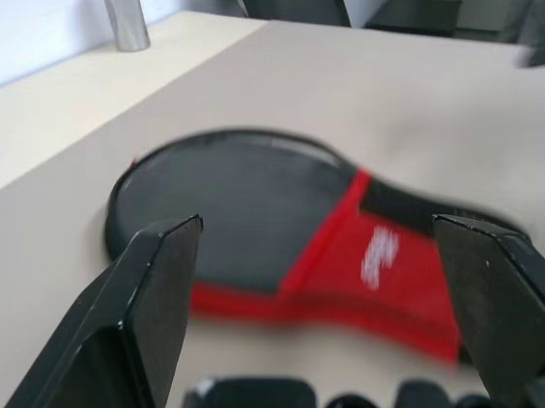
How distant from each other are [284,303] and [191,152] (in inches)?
6.37

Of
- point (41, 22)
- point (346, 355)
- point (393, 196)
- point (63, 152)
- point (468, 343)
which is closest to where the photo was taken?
point (468, 343)

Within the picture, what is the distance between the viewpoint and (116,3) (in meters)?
0.524

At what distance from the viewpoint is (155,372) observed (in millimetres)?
68

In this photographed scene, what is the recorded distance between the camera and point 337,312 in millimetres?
194

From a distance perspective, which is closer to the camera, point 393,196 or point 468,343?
point 468,343

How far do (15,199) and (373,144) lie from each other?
0.951 ft

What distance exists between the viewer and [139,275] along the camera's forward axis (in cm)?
6.8

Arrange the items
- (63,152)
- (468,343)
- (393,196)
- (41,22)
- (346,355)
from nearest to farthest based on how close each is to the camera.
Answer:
1. (468,343)
2. (346,355)
3. (393,196)
4. (63,152)
5. (41,22)

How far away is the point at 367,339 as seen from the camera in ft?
0.634

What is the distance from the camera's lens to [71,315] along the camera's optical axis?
62 millimetres

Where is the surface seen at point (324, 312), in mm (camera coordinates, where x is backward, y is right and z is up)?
(-195, 26, -55)

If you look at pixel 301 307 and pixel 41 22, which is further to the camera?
pixel 41 22

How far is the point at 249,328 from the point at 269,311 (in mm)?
14

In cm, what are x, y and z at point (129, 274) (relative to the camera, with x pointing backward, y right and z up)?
(-6.8, -2.5, -1.2)

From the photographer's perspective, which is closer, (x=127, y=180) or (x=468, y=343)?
(x=468, y=343)

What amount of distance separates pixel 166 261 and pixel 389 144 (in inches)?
11.37

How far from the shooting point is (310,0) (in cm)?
85.0

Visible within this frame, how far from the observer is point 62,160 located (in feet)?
1.099

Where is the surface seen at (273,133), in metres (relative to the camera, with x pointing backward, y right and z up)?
(-0.333, 0.001, 0.062)

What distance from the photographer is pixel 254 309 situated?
7.89 inches

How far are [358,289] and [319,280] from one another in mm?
21
